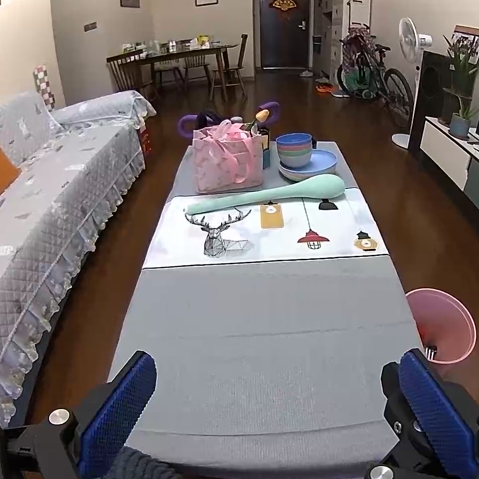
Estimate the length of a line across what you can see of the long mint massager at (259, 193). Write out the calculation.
True size ≈ 43.7 cm
Edge pixels: (199, 200), (344, 184)
Size in the image = √((344 − 199)² + (200 − 184)²) = 146 px
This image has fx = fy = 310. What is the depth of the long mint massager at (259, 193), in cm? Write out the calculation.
Depth = focal length × true size / size in the image = 310 × 43.7 / 146 = 92.8 cm
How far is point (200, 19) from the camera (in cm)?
342.4
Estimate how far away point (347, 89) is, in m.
3.371
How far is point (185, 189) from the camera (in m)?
0.948
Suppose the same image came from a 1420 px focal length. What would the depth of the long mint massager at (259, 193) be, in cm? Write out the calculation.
Depth = focal length × true size / size in the image = 1420 × 43.7 / 146 = 425.0 cm
